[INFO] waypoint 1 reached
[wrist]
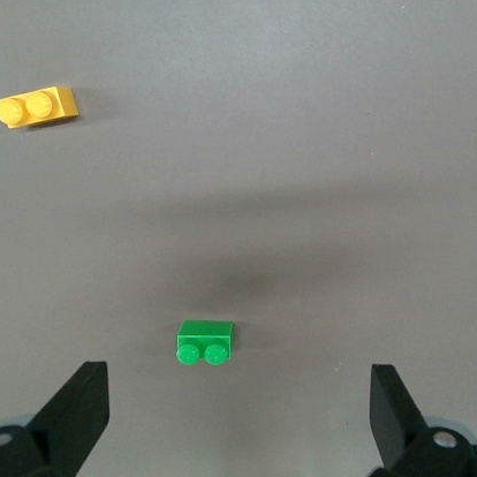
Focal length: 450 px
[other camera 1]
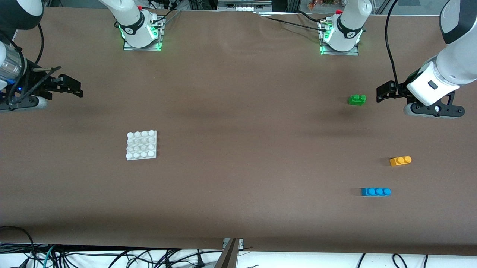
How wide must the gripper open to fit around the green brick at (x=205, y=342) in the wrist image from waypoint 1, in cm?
The green brick at (x=205, y=342) in the wrist image from waypoint 1: about 6.6 centimeters.
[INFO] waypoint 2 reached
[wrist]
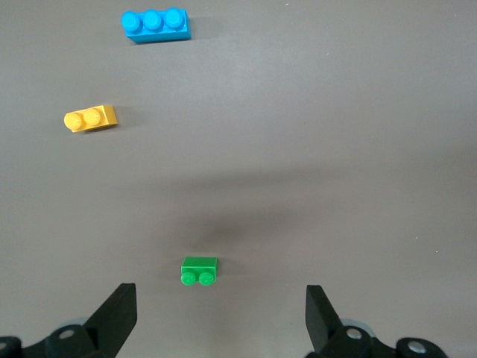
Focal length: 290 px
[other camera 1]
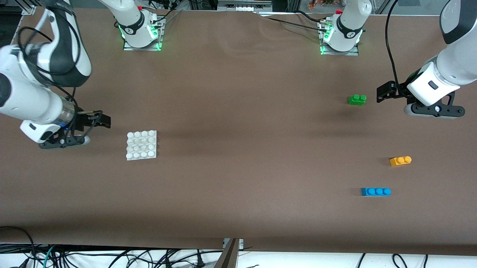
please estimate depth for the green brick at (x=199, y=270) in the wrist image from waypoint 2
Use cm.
It's roughly 53.3 centimeters from the lens.
